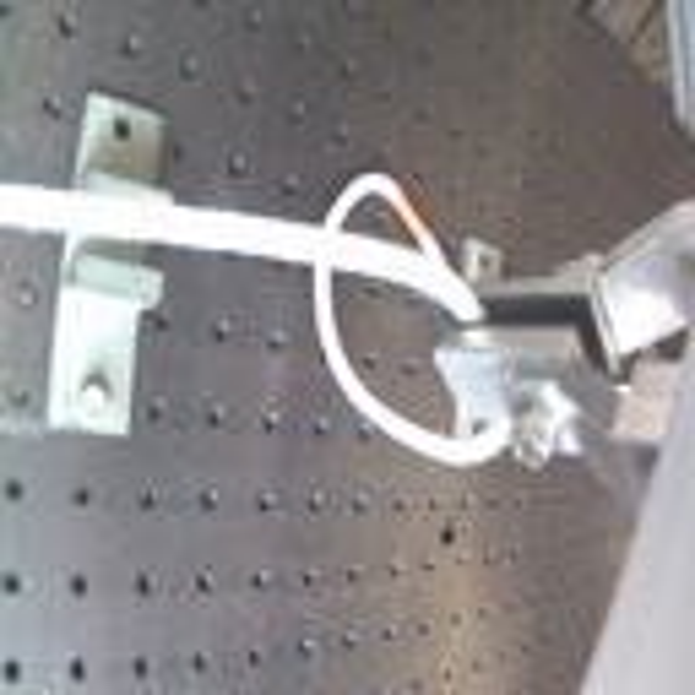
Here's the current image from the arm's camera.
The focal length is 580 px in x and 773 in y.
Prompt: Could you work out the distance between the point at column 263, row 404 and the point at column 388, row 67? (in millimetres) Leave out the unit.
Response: 143

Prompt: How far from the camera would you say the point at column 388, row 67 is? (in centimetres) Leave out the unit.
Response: 27.9

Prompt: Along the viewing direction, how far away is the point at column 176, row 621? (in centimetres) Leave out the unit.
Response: 21.0

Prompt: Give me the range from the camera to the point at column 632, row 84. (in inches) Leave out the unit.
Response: 17.9

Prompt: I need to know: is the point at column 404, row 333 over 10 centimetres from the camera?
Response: Yep.

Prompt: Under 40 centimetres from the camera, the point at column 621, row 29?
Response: Nope.

